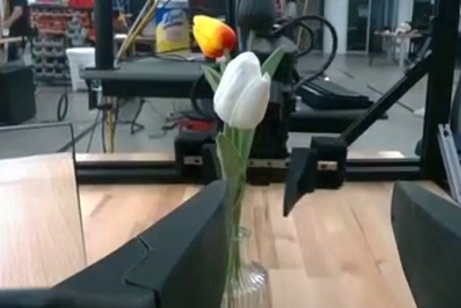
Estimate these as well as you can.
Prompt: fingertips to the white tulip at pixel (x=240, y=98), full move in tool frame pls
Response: 1.2 inches to the left; 0.9 inches down; 6.6 inches forward

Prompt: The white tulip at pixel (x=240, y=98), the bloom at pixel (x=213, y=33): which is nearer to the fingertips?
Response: The white tulip

